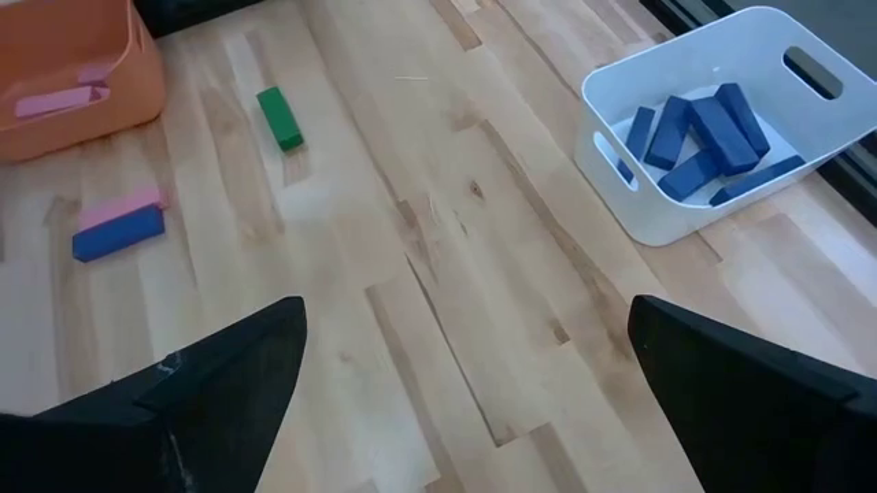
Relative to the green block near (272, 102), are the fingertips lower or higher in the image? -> The fingertips are lower in the image.
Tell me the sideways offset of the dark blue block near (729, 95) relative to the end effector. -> The side-to-side move that centers the gripper on the dark blue block near (729, 95) is 252 millimetres right.
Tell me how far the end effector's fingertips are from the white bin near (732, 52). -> The straight-line distance between the gripper tips and the white bin is 424 millimetres.
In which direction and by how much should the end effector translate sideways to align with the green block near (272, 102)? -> The left-right offset of the green block near (272, 102) with respect to the end effector is 178 millimetres left.
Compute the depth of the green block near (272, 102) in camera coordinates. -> Looking through the camera, the green block near (272, 102) is about 452 millimetres away.
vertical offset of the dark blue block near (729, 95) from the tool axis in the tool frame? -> In the eye-in-hand camera, the up/down gap between the gripper's aim and the dark blue block near (729, 95) is 41 millimetres up.
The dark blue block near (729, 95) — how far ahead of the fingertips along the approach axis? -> Along where the gripper points, the separation between its tips and the dark blue block near (729, 95) is 322 millimetres.
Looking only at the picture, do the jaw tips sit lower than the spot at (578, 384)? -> No.
